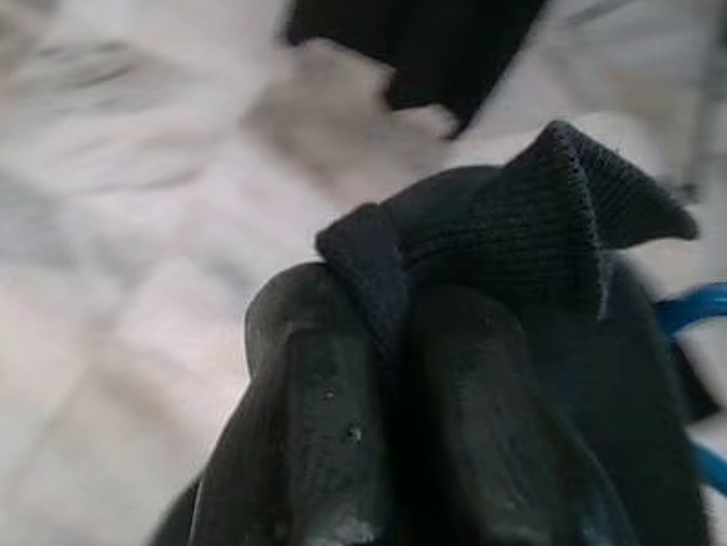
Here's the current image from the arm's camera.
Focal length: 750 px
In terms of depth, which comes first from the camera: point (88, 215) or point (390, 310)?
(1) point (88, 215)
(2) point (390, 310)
2
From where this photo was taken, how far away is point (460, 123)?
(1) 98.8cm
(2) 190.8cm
1
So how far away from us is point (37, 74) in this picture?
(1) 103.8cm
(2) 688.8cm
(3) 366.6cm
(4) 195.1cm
1
